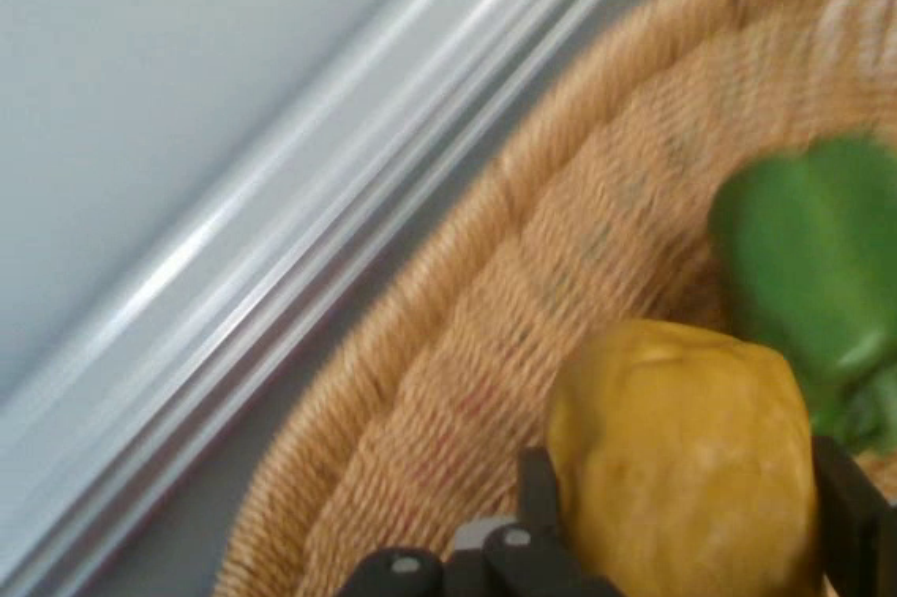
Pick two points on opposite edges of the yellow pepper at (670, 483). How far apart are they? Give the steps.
Real size ≈ 4.3 cm
Edge pixels: (560, 494), (813, 469)
Size in the image = √((813 - 560)² + (494 - 469)²) = 254 px
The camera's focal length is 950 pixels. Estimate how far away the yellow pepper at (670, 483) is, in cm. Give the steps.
Distance from the camera = focal length · real size / size in the image = 950 · 4.3 / 254 = 16.1 cm
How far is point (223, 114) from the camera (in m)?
0.362
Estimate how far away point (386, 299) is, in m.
0.268
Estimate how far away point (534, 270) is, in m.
0.302
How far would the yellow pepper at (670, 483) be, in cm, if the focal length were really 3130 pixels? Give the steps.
Distance from the camera = focal length · real size / size in the image = 3130 · 4.3 / 254 = 53.0 cm
